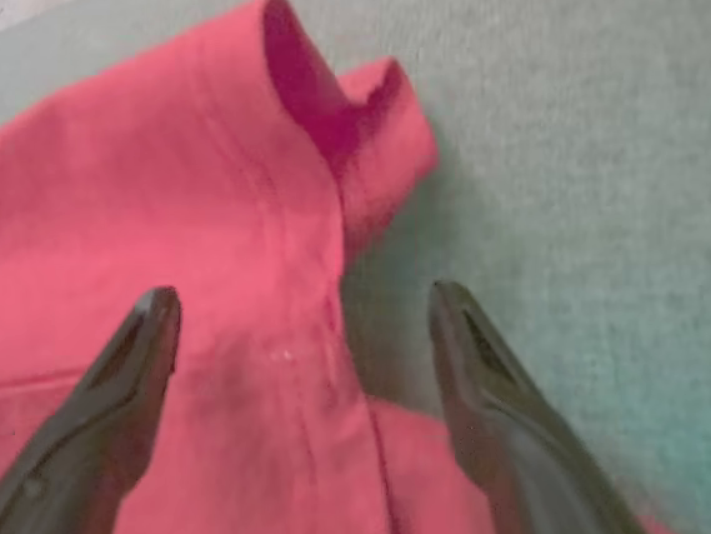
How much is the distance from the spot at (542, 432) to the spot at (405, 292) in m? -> The distance is about 0.067 m.
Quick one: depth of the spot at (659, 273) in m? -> Close to 0.125 m.
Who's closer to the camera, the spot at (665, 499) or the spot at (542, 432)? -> The spot at (542, 432), by the look of it.
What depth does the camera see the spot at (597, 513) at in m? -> Depth: 0.069 m.
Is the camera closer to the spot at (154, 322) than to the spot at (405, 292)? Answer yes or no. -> Yes.
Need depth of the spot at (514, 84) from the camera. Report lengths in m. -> Roughly 0.155 m.
